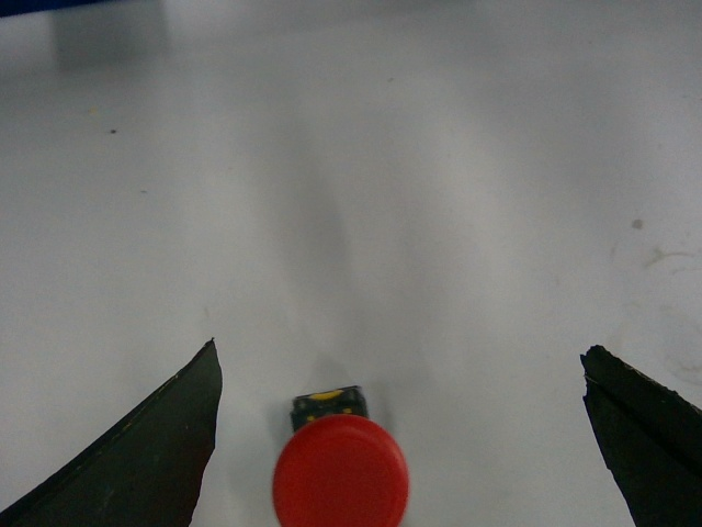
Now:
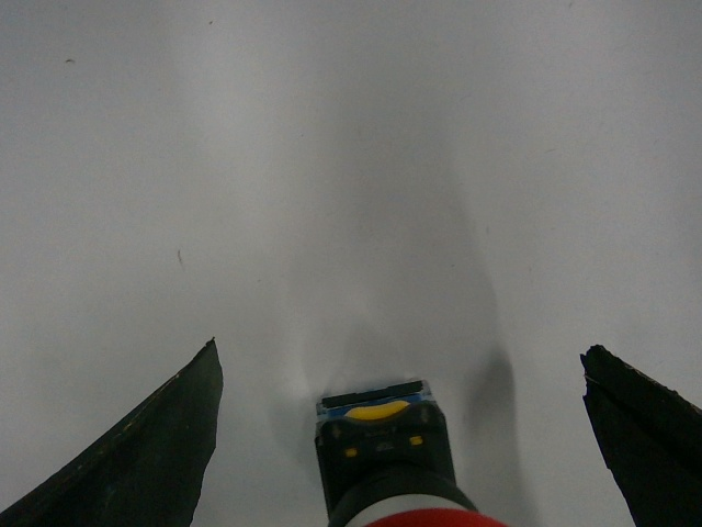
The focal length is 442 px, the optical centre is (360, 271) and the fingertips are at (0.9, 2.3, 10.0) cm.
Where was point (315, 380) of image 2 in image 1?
[292, 386]
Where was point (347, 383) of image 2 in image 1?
[315, 387]
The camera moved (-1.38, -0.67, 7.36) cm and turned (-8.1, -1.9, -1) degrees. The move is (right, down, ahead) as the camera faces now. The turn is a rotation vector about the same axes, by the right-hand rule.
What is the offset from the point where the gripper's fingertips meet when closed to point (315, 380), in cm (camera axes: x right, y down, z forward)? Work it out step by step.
Match in image 1: (292, 386)
Lens distortion: small
Corrected for the turn = (292, 386) rotated by (8.1, 1.9, 1) degrees = (307, 320)
Shift in y = 320 - 380 = -60 px
Pixels from centre = 320 - 271 = 49 px
Depth = (focal length * move down - pixels from centre * move ahead) / shift = (442 * (-0.67) - 49 * 7.36) / (-60) = (-296.14 - 360.64) / (-60) = -656.78 / (-60) = 10.9 cm
Right of the camera = (x - centre x) * depth / focal length = (315 - 360) * 10.9 / 442 = -1.1 cm
Down from the camera = (y - centre y) * depth / focal length = (380 - 271) * 10.9 / 442 = 2.7 cm
From the fingertips = (right, down, depth) - fingertips = (-1.1, 2.7, 10.9) - (0.9, 2.3, 10.0) = (-2.0, 0.4, 0.9) cm
Between the fingers? maybe
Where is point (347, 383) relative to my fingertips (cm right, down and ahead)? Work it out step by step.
Match in image 1: (315, 387)
Lens distortion: small
Corrected for the turn = (315, 387) rotated by (8.1, 1.9, 1) degrees = (329, 321)
Shift in y = 321 - 383 = -62 px
Pixels from centre = 321 - 271 = 50 px
Depth = (focal length * move down - pixels from centre * move ahead) / shift = (442 * (-0.67) - 50 * 7.36) / (-62) = (-296.14 - 368) / (-62) = -664.14 / (-62) = 10.7 cm
Right of the camera = (x - centre x) * depth / focal length = (347 - 360) * 10.7 / 442 = -0.3 cm
Down from the camera = (y - centre y) * depth / focal length = (383 - 271) * 10.7 / 442 = 2.7 cm
From the fingertips = (right, down, depth) - fingertips = (-0.3, 2.7, 10.7) - (0.9, 2.3, 10.0) = (-1.2, 0.4, 0.7) cm
Between the fingers? yes
